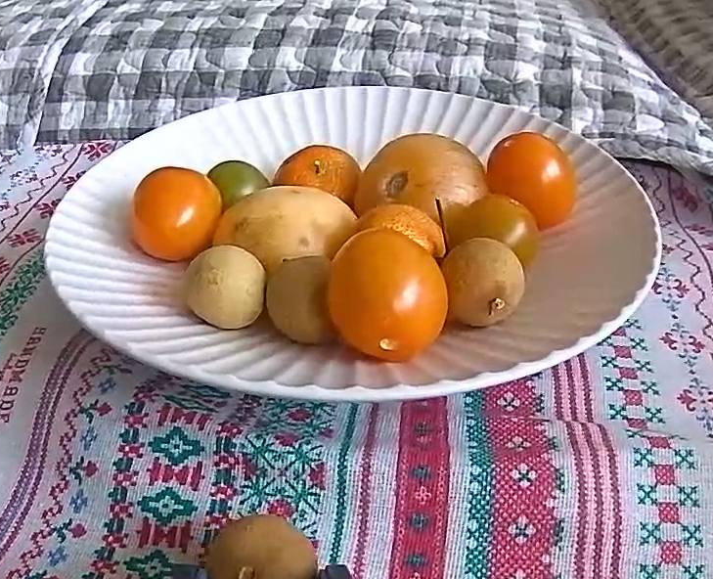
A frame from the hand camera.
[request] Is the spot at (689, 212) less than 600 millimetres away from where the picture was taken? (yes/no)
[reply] yes
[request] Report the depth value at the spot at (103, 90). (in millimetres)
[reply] Estimated at 383 millimetres.
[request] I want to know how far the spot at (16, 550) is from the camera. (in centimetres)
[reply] About 17.7 centimetres from the camera.
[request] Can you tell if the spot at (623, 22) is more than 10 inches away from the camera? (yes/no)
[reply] yes
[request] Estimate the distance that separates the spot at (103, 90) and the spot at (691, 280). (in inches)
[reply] It's about 12.3 inches.
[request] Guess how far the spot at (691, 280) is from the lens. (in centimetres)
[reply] I'd estimate 27.1 centimetres.
